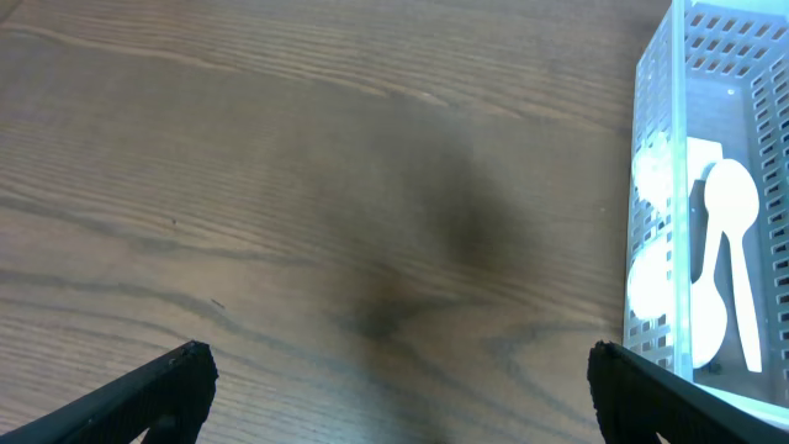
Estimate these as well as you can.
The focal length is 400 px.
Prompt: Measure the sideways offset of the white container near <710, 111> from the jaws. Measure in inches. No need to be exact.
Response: I'd say 12 inches right.

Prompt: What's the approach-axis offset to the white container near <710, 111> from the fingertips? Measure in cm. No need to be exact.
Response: Looks like 31 centimeters.

